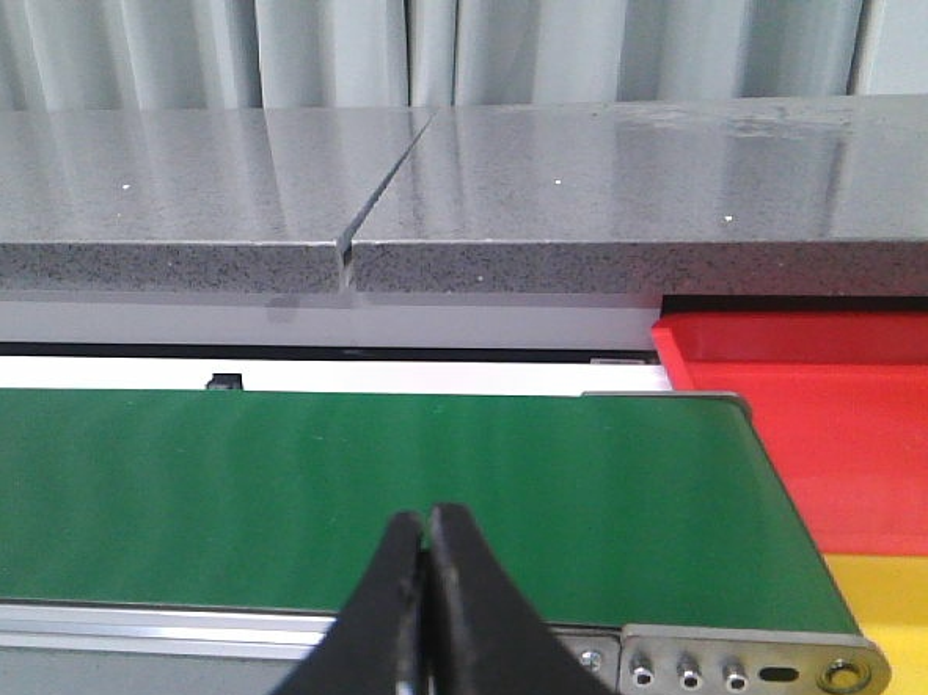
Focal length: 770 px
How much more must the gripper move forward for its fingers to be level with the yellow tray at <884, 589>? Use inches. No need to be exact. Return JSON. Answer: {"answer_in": 7}
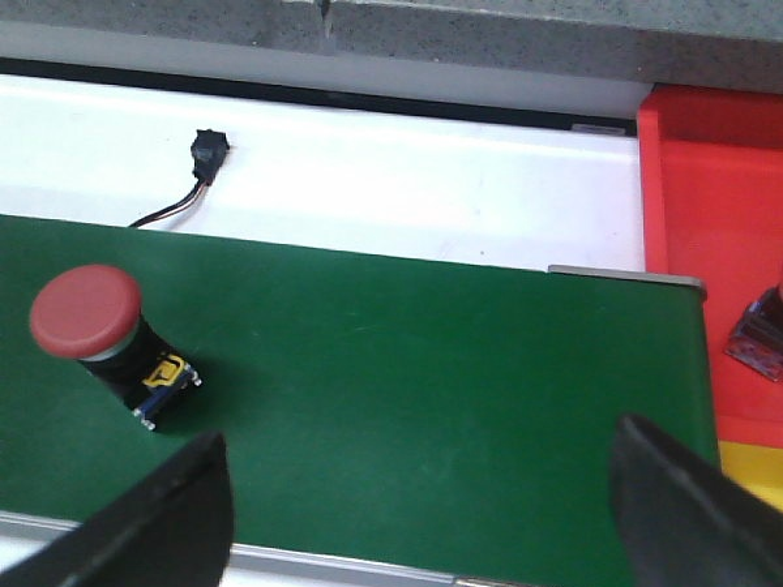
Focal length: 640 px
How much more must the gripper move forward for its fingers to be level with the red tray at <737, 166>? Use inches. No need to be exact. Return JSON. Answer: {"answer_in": 14}
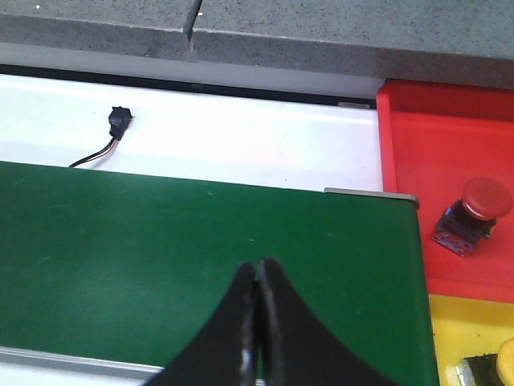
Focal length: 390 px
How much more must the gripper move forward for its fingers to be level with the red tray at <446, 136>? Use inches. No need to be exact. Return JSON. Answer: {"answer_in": 14}
